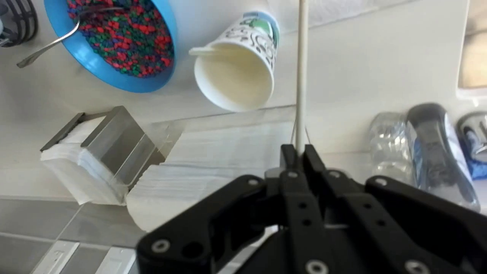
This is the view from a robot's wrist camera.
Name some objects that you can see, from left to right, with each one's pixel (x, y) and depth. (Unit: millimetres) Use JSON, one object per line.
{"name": "black wire basket", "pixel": [19, 18], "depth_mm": 428}
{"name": "metal spoon", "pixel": [28, 60], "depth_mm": 395}
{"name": "blue bowl", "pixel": [77, 45], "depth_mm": 396}
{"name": "white paper napkin stack", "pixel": [87, 179], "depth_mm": 514}
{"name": "metal napkin holder", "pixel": [118, 142], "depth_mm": 541}
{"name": "white paper napkin stack", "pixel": [200, 163], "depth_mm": 455}
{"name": "paper cup", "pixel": [243, 80], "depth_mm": 334}
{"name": "clear plastic bottle", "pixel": [391, 157], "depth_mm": 413}

